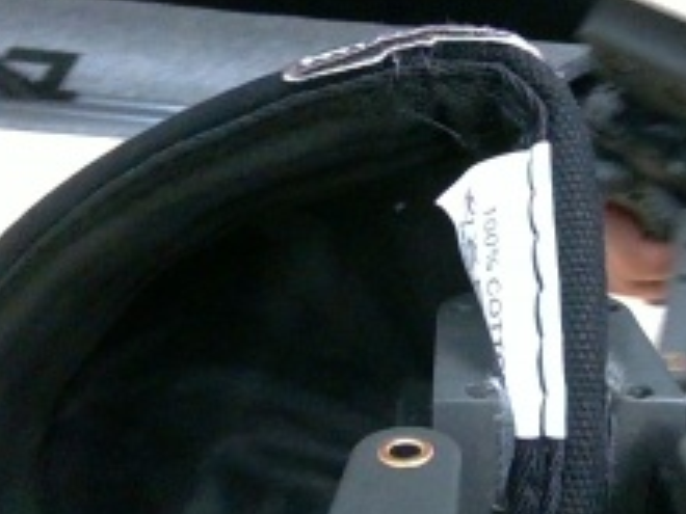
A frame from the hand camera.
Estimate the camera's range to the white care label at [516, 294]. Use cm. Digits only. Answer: 8.8
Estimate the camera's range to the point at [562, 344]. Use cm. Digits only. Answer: 8.3
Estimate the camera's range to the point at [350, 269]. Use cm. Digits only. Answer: 15.6
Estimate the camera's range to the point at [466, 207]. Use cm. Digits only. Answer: 9.3
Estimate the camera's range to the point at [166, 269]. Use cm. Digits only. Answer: 14.0
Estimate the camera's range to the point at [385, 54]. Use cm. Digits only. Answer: 9.8
